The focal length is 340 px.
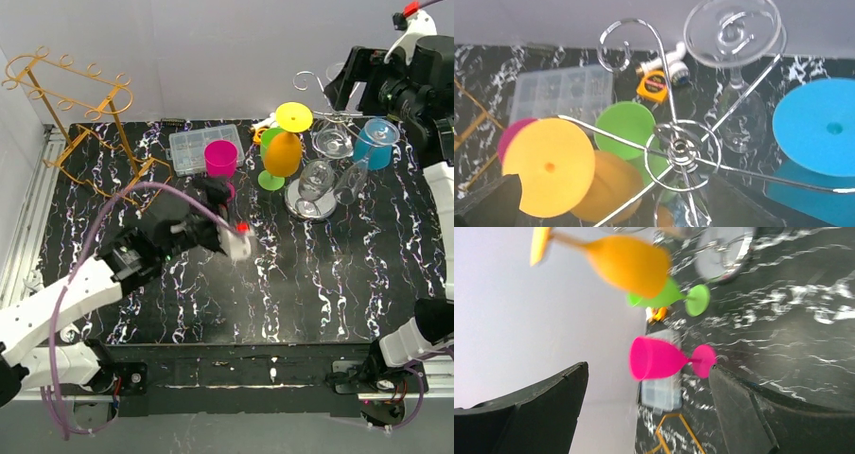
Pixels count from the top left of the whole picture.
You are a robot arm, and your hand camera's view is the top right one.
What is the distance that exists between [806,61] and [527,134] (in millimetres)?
532

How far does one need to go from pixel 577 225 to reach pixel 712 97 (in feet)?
1.092

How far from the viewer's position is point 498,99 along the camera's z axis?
712 mm

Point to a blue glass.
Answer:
[842, 126]

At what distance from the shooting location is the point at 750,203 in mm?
104

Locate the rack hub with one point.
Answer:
[683, 147]

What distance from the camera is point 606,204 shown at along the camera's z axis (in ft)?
1.060

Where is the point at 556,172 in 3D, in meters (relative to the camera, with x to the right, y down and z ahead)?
(-0.073, 0.044, 0.243)

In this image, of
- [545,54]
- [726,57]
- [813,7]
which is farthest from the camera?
[545,54]

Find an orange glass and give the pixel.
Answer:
(549, 165)

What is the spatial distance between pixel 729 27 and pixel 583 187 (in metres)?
0.163

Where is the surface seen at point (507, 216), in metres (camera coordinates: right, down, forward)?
(-0.059, 0.041, 0.127)

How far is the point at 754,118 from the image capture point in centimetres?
59.4

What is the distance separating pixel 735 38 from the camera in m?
0.268

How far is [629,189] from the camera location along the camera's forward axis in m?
0.348

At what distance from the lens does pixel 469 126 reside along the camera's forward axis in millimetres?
634

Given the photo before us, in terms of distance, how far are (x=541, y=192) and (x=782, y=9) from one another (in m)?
0.478

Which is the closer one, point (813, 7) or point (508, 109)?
point (813, 7)

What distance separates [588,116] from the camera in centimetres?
60.5

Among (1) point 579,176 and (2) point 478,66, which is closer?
(1) point 579,176
